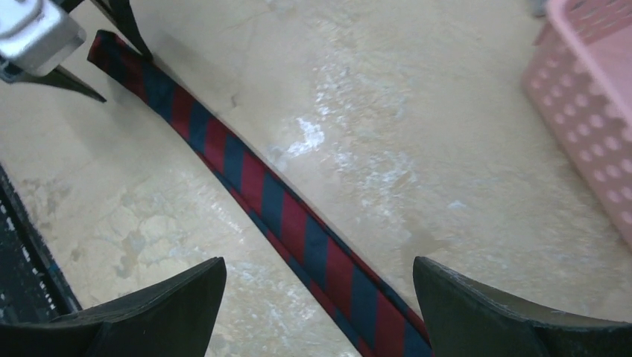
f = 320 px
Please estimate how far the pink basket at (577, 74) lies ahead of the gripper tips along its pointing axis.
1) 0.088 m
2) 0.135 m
1)
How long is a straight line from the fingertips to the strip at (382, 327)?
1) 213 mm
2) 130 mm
2)
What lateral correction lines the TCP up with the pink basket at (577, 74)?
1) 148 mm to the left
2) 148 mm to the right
2)
